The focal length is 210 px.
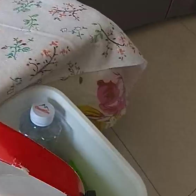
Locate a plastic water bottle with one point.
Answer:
(43, 124)

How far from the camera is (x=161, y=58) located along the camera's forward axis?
0.716 m

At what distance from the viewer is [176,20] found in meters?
0.878

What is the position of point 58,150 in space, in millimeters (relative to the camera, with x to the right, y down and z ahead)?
(-63, 82, 327)

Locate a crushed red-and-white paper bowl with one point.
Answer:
[17, 173]

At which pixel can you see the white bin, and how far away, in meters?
[112,151], 0.241 meters

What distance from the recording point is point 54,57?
0.256m

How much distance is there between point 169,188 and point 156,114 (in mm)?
206

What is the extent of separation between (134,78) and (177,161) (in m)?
0.259

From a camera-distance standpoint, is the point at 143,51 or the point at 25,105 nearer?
the point at 25,105

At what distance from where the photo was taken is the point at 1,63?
0.238m

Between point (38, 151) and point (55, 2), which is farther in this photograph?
point (55, 2)

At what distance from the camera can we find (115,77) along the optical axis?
35.5 centimetres

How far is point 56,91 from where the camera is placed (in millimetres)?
279

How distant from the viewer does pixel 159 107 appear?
23.78 inches

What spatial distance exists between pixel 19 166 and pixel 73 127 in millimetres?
209

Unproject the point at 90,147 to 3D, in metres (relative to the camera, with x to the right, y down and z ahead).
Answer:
(-0.010, 0.064, 0.274)

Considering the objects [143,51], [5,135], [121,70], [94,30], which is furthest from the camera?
[143,51]

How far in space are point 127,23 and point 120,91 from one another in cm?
37.9

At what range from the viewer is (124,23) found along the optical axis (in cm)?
66.8
